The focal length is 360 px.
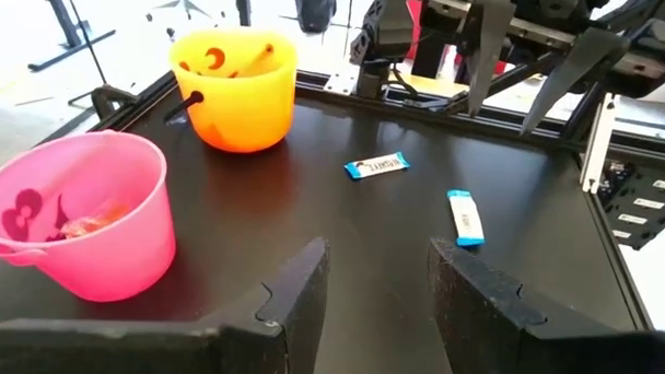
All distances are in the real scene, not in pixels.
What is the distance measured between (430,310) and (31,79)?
2877 millimetres

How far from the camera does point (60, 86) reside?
7.223 feet

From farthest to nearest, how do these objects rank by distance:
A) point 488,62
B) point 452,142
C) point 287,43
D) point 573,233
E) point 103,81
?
point 103,81 > point 452,142 > point 287,43 > point 573,233 > point 488,62

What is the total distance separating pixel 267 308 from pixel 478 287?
0.140 ft

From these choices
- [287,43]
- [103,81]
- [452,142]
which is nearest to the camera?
[287,43]

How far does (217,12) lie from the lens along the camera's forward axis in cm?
316.5

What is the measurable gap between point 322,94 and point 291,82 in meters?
0.176

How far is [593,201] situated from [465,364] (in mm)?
564

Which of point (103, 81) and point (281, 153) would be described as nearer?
point (281, 153)

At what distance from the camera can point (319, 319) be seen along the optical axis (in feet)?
0.298

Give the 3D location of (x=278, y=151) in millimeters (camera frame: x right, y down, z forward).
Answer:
(-83, -54, 545)

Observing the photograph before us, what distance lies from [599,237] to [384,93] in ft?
1.315

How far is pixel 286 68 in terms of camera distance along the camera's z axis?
1.493ft

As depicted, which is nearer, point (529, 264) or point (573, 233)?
point (529, 264)

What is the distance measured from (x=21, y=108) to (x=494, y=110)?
8.219ft

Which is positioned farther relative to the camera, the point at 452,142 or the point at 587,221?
the point at 452,142

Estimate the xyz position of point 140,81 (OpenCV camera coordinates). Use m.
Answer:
(-1.284, -0.705, 2.365)

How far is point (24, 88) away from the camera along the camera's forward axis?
217.2 cm

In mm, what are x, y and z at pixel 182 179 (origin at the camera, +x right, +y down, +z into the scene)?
(-206, -10, 485)

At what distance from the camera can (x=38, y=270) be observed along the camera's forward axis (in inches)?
14.58

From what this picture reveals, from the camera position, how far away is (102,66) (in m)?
2.454

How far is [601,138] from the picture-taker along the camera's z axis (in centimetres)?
53.6

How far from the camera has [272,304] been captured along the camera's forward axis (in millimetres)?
64
